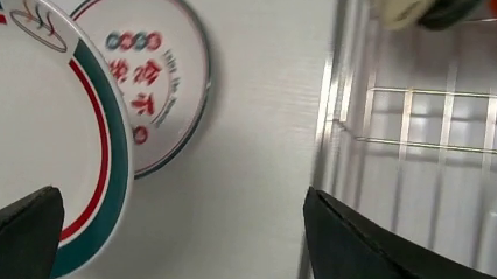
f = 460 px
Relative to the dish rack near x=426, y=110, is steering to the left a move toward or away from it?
away from
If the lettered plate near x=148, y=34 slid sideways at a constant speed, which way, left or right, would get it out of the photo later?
right
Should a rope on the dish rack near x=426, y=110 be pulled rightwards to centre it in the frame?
no
